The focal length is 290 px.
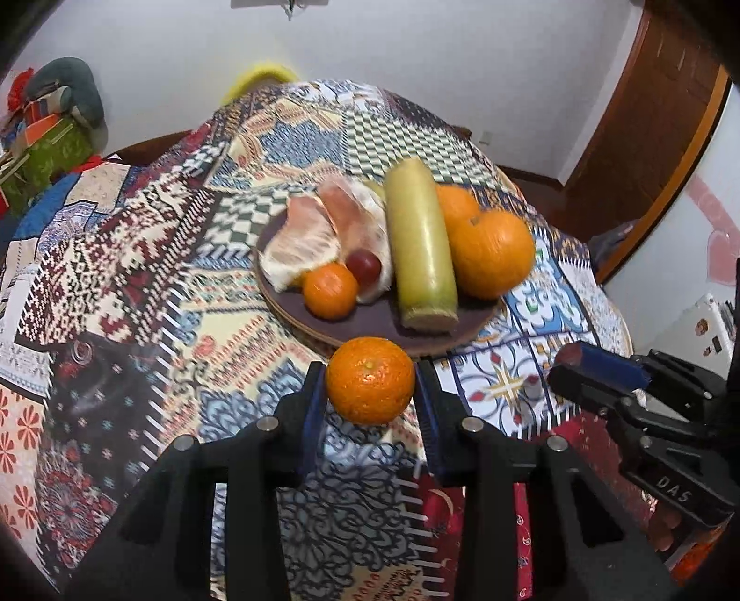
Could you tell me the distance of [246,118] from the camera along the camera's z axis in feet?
1.289

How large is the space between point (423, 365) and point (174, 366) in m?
0.146

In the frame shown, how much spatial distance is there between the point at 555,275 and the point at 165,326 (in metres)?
0.372

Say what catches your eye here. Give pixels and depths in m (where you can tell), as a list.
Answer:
- red grape [364,267]: 0.176 m
- patchwork cloth [137,286]: 0.158 m
- brown plate [371,325]: 0.182 m
- small mandarin [370,380]: 0.103 m
- wooden door [652,122]

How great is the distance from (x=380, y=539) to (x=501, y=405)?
11.2 cm

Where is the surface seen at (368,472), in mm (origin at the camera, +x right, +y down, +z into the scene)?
(-1, 92, 134)

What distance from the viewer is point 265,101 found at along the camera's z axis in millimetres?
406

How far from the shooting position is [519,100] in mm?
1219

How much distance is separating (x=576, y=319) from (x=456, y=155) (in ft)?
1.106

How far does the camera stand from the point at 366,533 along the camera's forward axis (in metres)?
0.111

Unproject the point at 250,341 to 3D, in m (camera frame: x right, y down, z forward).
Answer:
(-0.073, 0.025, 0.165)

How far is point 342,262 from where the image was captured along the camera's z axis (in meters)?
0.192

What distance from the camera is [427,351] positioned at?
15.9cm

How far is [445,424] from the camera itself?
3.11 inches

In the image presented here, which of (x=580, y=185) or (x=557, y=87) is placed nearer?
(x=557, y=87)

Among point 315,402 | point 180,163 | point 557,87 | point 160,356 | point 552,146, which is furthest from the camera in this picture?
point 552,146

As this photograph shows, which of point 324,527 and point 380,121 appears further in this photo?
point 380,121

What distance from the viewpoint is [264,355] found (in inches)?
6.41
